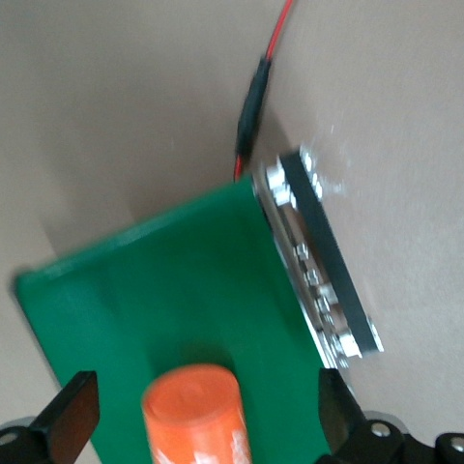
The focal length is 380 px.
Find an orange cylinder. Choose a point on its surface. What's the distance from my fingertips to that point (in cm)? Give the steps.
Where the fingertips would meet: pixel (210, 377), depth ~ 16.4 cm
Orange cylinder: pixel (194, 412), depth ~ 17.0 cm
Ahead = object depth - fingertip depth = 17.0 - 16.4 = 0.6 cm
Right of the fingertips ~ -0.8 cm
Down from the fingertips ~ 1.8 cm
Total distance = sqrt(ahead**2 + right**2 + down**2) = sqrt(0.6**2 + (-0.8)**2 + 1.8**2) = 2.1 cm
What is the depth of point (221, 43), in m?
0.226
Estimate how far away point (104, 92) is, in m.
0.247
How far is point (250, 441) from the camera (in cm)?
20.4
